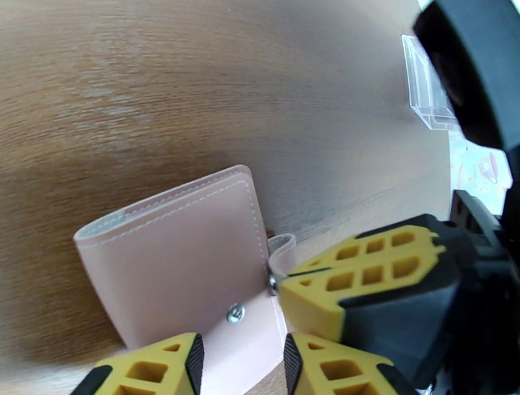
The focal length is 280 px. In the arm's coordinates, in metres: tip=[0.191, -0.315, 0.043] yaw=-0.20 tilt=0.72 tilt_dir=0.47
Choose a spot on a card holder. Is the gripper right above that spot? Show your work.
Card holder: pixel (181, 261)
Spot straight below the gripper: (221, 317)
Offset right in the image ≈ -0.018 m
Offset up in the image ≈ 0.028 m
Image right, in the arm's axes = (cos(yaw), sin(yaw)) = (cos(-0.20), sin(-0.20)) = (0.980, -0.199)
Image up, in the arm's axes = (-sin(yaw), cos(yaw)) = (0.199, 0.980)
Move = offset right * image right + offset up * image up = -0.018 * (0.980, -0.199) + 0.028 * (0.199, 0.980) = (-0.012, 0.031) m
Target = tip + move = (0.191, -0.315) + (-0.012, 0.031) = (0.179, -0.284) m
Distance to move = sqrt((-0.012)^2 + 0.031^2) = 0.033 m
Lined up (within 0.02 m)? 0.033 >= 0.02, so no
